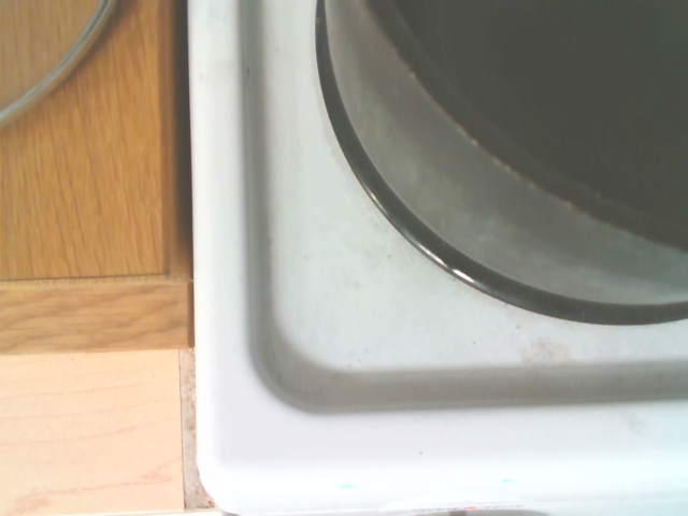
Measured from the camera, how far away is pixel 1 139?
20.0 cm
